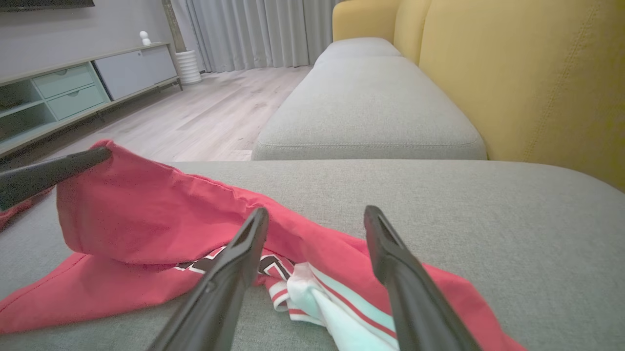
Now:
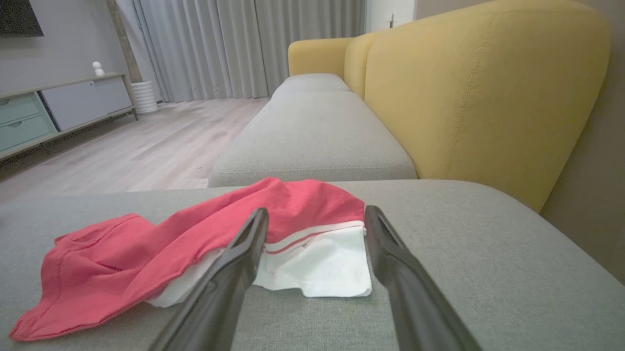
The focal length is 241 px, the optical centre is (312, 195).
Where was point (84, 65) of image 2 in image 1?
[132, 34]
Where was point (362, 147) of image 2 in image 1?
[423, 120]
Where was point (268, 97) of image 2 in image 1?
[310, 65]
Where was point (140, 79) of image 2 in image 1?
[184, 48]
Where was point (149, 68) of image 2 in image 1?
[192, 37]
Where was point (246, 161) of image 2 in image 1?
[292, 133]
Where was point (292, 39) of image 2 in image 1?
[337, 0]
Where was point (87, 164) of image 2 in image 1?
[138, 132]
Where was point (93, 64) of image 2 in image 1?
[141, 34]
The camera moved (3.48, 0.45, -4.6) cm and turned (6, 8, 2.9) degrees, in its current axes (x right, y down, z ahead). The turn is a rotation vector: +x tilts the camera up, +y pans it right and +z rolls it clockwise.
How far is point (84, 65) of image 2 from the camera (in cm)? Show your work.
Same point in image 1: (132, 34)
Lens distortion: too large to triangulate
Depth by eye ≈ 226.8 cm
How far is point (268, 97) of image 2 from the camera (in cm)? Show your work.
Same point in image 1: (310, 65)
Lens distortion: small
Without the rotation = (310, 65) rotated by (-6, -8, -2.9) degrees = (271, 96)
Shift in x = 271 − 268 = 3 px, too small to triangulate
Depth by eye ≈ 342.7 cm
